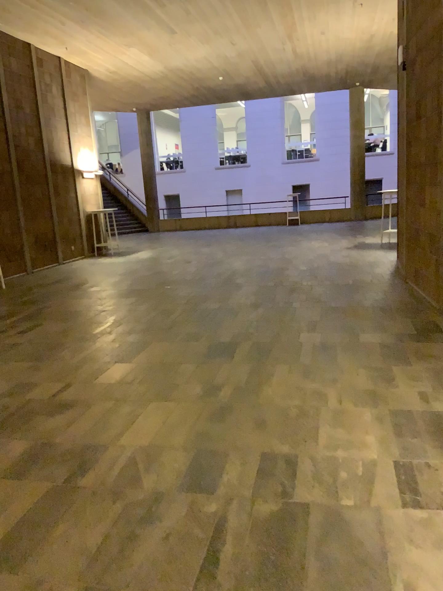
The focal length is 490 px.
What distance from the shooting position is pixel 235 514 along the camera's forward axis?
85.7 inches

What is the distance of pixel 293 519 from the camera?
2121 mm

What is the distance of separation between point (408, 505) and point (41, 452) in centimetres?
198

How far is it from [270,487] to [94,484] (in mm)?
884

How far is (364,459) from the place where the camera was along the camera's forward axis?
2.55 meters

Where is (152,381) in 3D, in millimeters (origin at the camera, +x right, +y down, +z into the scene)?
(-535, 721, 3859)

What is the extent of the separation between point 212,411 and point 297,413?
0.56 metres

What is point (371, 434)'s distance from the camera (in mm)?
2795

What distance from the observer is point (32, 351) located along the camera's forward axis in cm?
479

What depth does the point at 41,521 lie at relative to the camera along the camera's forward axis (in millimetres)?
2225

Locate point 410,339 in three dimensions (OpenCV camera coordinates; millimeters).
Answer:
(1690, 447, 4371)

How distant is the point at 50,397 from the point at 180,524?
6.12 ft

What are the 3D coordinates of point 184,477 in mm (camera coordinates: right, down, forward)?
(-182, 954, 2486)

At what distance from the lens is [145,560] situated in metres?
1.94

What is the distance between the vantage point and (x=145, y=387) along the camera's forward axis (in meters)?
3.72

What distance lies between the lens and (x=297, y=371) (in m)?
3.84

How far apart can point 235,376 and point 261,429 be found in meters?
0.94

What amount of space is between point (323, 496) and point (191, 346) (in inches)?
101
